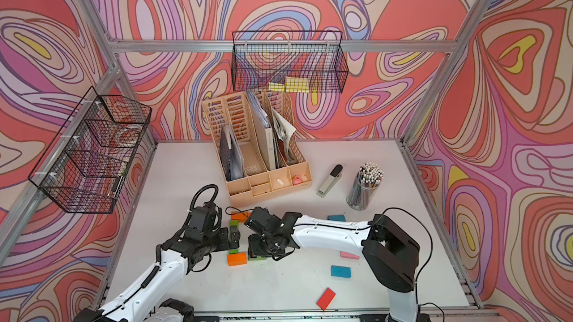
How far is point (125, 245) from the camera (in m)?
0.920
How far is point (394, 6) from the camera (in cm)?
84.1
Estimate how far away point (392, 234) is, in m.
0.504
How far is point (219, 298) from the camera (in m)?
0.830
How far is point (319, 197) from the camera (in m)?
1.036
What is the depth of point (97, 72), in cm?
87.6
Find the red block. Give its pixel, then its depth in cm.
(327, 296), 80.5 cm
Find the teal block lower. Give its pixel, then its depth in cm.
(344, 272), 85.1 cm
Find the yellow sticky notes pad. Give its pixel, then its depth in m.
(298, 85), 0.841 m
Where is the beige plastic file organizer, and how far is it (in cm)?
(261, 153), 105.8 cm
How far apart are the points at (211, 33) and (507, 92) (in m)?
0.913
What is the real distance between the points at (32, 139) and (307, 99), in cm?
90.4
